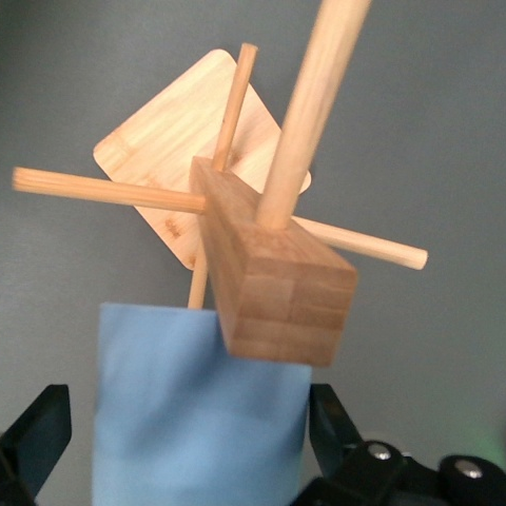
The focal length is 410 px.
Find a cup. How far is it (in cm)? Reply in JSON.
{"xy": [195, 411], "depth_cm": 13.6}
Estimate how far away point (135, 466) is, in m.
0.140
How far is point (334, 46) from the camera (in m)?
0.089
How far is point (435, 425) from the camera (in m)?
0.531
